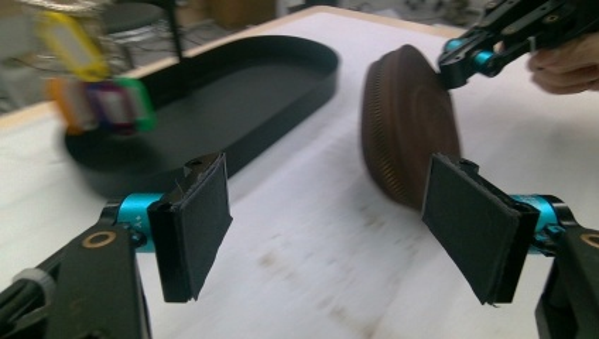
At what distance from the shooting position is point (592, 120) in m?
0.310

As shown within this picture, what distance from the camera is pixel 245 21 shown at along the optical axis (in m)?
2.415

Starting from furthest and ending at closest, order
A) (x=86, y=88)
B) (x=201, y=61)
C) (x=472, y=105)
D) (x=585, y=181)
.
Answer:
(x=201, y=61), (x=472, y=105), (x=585, y=181), (x=86, y=88)

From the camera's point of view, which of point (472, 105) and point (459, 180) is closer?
point (459, 180)

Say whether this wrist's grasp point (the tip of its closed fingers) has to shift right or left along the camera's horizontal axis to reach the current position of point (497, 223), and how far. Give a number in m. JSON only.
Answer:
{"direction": "right", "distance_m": 0.037}

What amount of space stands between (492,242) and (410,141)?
4.56 inches

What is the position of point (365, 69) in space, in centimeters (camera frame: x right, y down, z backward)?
(8.7, -12.8, -39.7)

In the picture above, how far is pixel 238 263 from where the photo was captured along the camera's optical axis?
183mm

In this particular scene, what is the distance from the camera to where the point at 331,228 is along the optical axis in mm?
204

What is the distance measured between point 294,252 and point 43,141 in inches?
10.07

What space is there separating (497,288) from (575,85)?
267mm

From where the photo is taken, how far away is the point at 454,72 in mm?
217

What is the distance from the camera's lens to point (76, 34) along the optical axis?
7.59 inches

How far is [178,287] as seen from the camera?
0.245 feet

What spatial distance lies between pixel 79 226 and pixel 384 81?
0.718ft

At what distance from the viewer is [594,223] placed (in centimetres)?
20.9

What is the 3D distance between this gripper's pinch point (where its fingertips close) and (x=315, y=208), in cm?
10.6

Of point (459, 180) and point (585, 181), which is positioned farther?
point (585, 181)

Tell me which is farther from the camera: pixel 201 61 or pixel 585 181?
pixel 201 61

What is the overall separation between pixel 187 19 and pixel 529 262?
2.819 metres

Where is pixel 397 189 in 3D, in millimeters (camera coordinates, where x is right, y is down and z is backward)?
(59, 13, -181)

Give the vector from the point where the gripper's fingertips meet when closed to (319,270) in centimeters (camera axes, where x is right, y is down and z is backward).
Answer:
(0.2, 5.4, -6.7)

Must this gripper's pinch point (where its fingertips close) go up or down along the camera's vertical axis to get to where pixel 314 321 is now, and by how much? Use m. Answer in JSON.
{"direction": "down", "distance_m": 0.073}

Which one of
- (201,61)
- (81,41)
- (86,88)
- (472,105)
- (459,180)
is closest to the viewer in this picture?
(459,180)

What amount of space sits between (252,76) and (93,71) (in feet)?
0.636

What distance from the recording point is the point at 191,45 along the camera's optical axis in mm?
2129

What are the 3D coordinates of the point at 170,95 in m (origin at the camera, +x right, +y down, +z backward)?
(-0.138, -0.079, -0.329)
